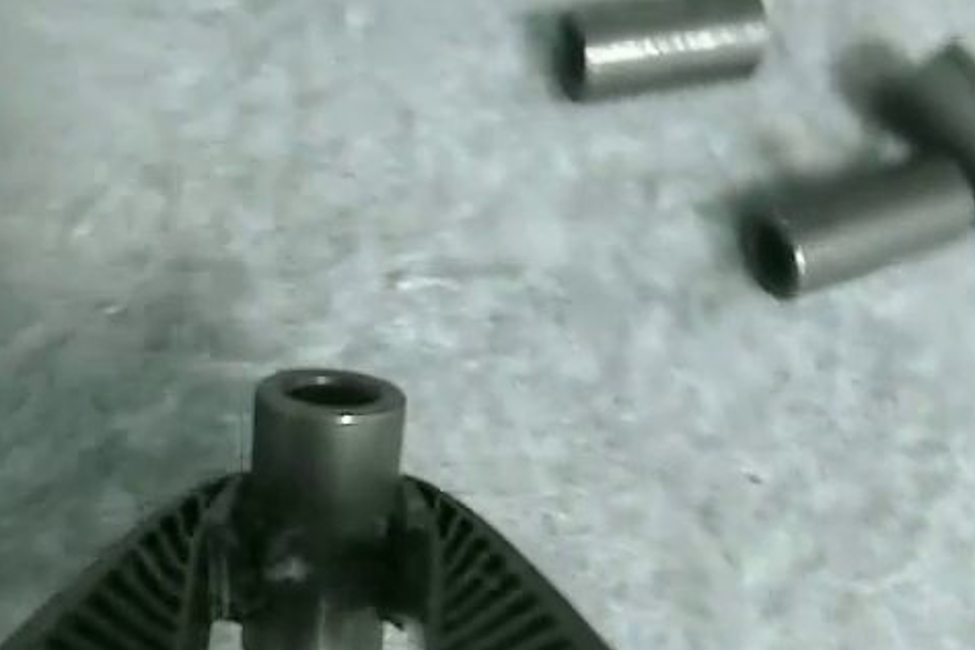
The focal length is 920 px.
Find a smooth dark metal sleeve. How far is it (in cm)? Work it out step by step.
Position in the image: (321, 496)
Opposite edges: (244, 517), (385, 535)
Apparent size = sqrt((385 - 244)^2 + (535 - 517)^2) = 142 px
Physical size ≈ 1.7 cm
Distance from the camera = focal length * physical size / apparent size = 920 * 1.7 / 142 = 11.0 cm
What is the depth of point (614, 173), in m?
0.176
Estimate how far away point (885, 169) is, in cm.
16.7
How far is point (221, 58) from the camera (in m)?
0.180
